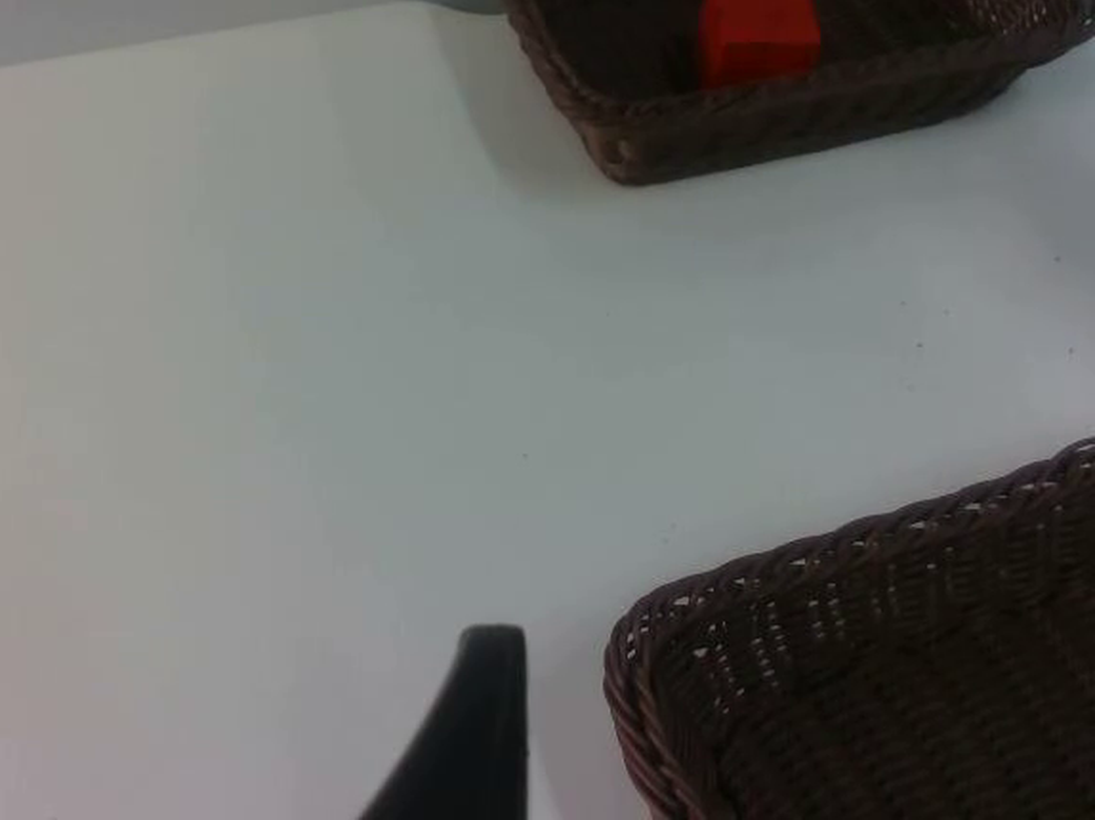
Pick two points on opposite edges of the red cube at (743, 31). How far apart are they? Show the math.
Physical size ≈ 5.9 cm
Endpoints: (699, 31), (819, 31)
Size in the image = 819 − 699 = 120 px
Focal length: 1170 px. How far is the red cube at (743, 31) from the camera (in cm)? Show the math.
Depth = focal length × physical size ÷ size in the image = 1170 × 5.9 ÷ 120 = 57.5 cm
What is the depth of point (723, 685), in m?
0.421
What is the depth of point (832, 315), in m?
0.557
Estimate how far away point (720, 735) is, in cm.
42.1
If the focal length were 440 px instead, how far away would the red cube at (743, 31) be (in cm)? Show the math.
Depth = focal length × physical size ÷ size in the image = 440 × 5.9 ÷ 120 = 21.6 cm
